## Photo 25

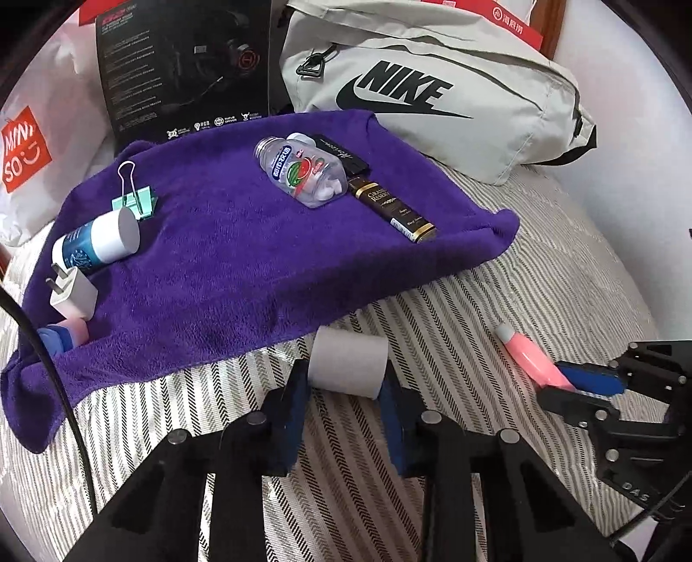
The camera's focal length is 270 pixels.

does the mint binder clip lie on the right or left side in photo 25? left
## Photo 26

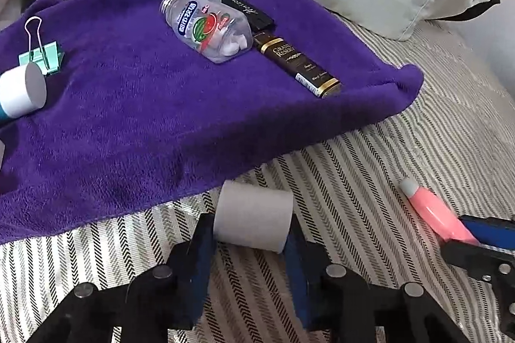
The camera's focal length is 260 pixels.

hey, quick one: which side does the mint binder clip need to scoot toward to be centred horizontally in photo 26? right
